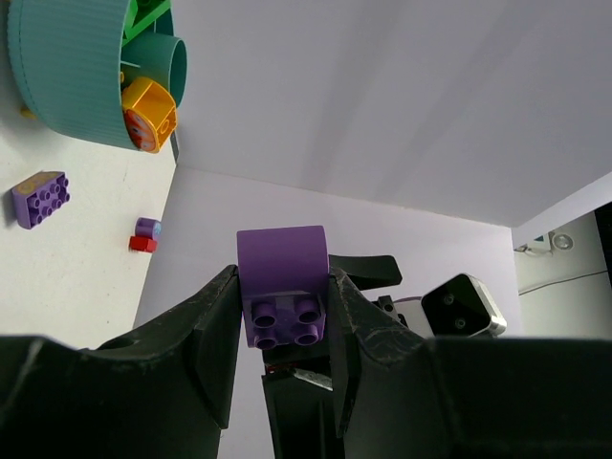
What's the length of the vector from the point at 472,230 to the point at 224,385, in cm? Somewhere around 108.4 cm.
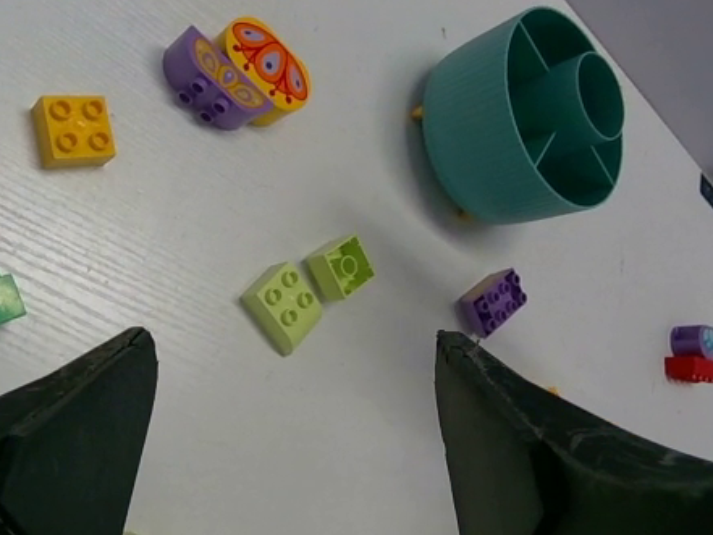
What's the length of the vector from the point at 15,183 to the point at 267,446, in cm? Somewhere around 20.0 cm.
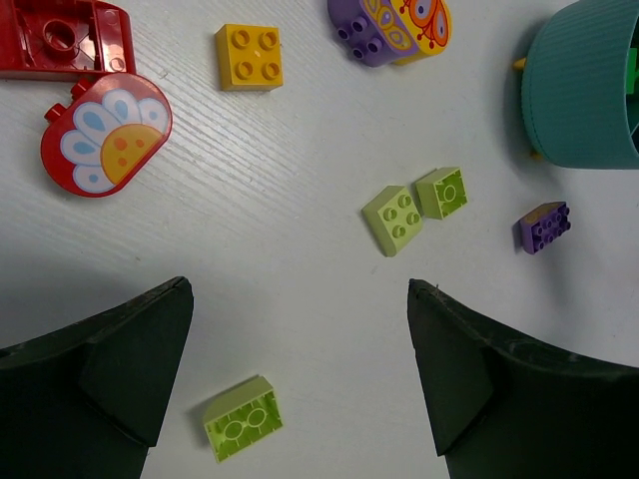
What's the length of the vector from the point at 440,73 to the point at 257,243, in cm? Somewhere around 20.2 cm.
